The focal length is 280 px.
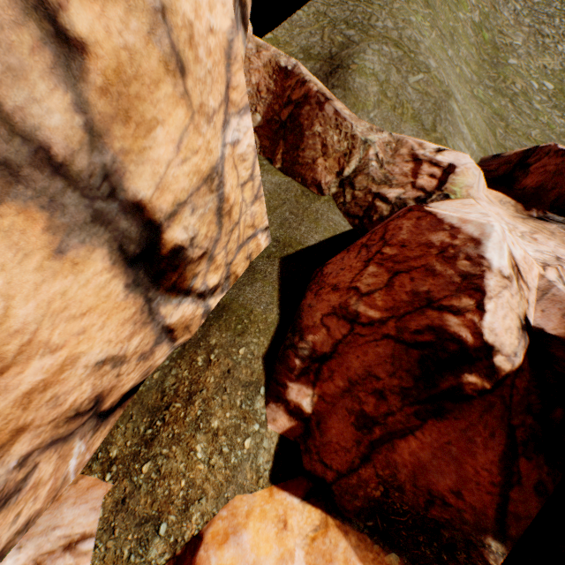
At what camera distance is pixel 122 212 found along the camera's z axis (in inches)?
155

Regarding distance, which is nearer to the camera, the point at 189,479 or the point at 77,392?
the point at 77,392

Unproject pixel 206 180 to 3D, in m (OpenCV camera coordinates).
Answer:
(-1.45, -1.94, 5.36)

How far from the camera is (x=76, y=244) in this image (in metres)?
3.51

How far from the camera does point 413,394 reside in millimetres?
5949

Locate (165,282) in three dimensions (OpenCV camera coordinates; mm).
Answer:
(-2370, 9, 5723)

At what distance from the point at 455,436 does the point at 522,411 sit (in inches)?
56.6

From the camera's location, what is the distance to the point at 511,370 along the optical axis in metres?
5.63

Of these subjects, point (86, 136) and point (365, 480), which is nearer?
point (86, 136)

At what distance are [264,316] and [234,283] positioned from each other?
1744 mm

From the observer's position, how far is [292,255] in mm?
9789

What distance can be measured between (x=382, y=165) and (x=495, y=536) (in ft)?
35.8

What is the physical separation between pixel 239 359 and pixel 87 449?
12.2 feet

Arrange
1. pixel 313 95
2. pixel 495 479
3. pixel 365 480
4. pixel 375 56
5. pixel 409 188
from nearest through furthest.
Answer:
1. pixel 495 479
2. pixel 365 480
3. pixel 409 188
4. pixel 313 95
5. pixel 375 56

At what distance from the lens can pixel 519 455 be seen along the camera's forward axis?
516 centimetres

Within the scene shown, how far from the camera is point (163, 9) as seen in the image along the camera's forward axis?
3248mm

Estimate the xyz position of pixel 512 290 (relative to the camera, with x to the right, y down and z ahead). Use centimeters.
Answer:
(498, 16, 612)

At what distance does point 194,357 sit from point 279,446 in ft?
10.3

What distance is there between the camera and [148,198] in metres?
4.26

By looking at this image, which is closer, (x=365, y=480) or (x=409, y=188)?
(x=365, y=480)

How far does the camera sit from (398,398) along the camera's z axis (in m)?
6.05

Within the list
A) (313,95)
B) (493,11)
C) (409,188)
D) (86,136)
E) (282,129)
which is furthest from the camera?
(493,11)

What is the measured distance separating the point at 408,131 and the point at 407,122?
556mm
